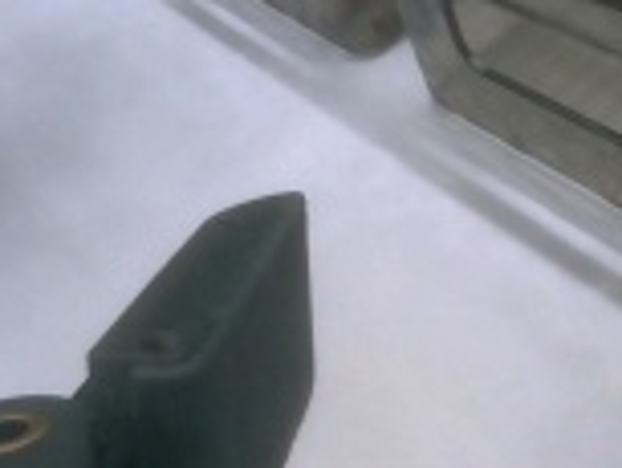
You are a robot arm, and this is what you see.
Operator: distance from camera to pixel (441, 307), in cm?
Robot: It's roughly 23.8 cm from the lens.
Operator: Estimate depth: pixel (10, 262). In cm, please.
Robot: 31.6 cm from the camera.
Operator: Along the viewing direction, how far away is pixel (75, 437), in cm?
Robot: Roughly 6.9 cm.
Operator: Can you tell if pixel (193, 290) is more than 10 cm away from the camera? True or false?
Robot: False.
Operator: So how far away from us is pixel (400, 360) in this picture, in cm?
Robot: 23.2 cm or so.
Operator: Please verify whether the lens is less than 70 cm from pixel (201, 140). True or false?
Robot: True.
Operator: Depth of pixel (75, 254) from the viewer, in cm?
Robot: 30.6 cm from the camera.
